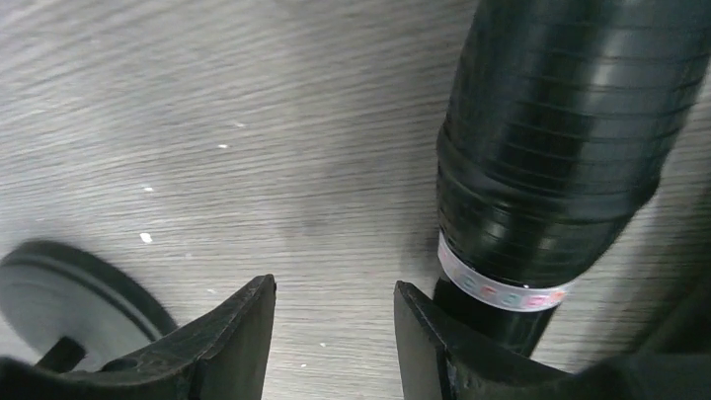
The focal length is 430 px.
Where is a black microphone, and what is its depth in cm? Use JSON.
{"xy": [580, 71], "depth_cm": 7.1}
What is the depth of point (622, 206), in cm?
8.6
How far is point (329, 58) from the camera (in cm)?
11.8
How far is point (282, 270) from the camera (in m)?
0.176
